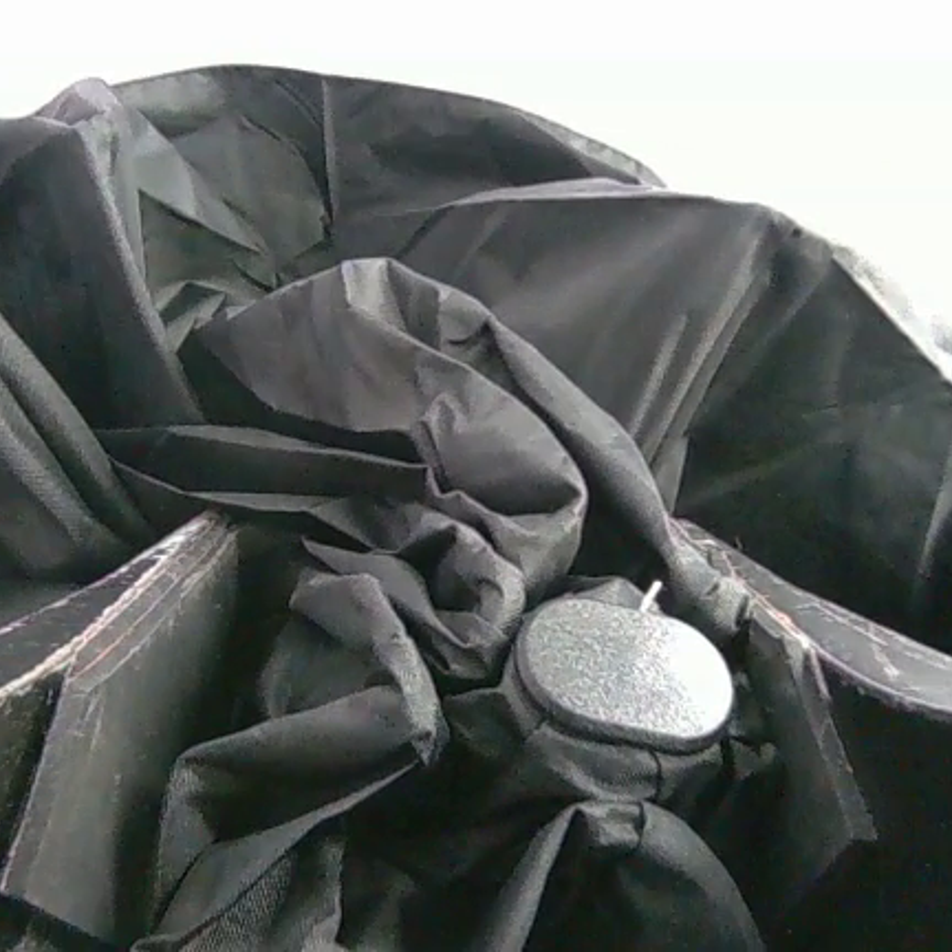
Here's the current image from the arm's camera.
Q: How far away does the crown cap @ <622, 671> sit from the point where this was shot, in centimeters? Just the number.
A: 10
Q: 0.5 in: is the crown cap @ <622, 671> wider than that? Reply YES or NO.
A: YES
